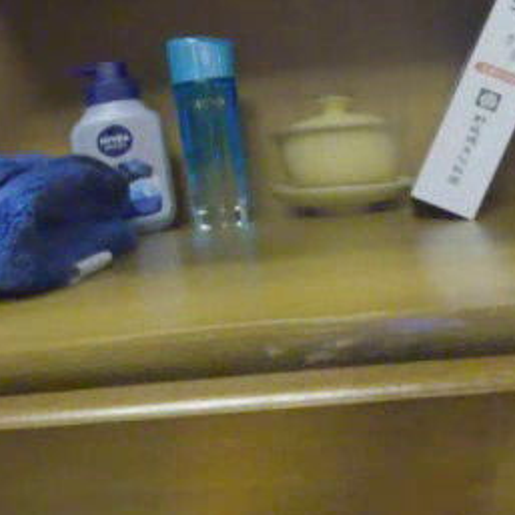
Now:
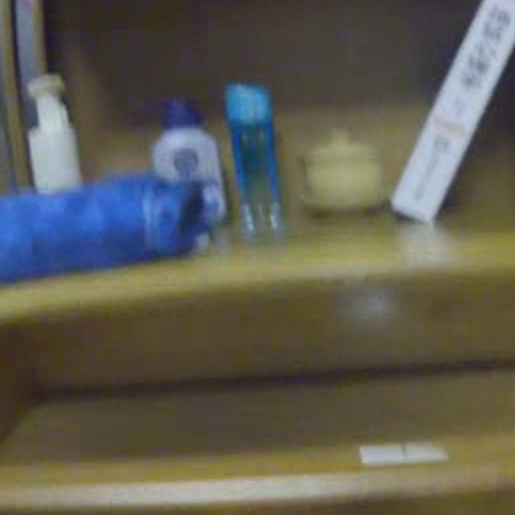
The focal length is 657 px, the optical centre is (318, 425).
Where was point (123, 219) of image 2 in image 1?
out of view
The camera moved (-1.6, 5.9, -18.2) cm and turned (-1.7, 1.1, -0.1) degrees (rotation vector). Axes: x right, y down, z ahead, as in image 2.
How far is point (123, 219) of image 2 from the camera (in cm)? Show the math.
In image 1: out of view, so can't triangulate
Estimated depth ≈ 36.1 cm
